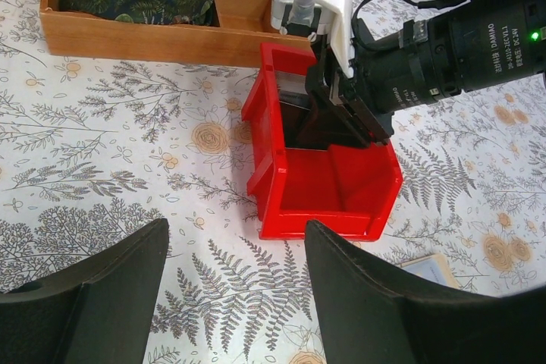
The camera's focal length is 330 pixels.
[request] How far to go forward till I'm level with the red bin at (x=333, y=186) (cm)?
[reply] ~14.8 cm.
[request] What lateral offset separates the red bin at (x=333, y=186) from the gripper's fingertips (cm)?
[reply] 10.2 cm right.
